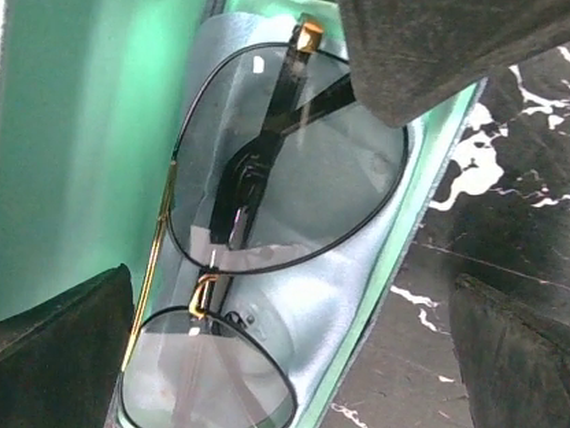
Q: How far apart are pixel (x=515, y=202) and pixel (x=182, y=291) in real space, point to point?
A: Roughly 9.2 centimetres in a straight line.
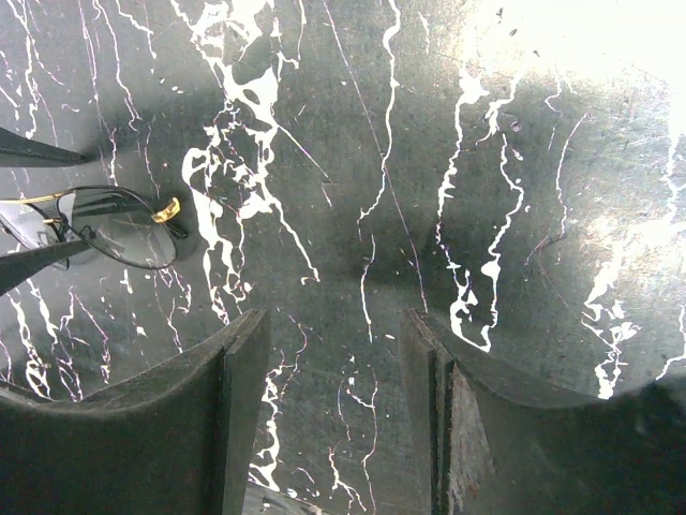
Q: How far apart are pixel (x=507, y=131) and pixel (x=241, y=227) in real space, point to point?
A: Roughly 13.0 centimetres in a straight line.
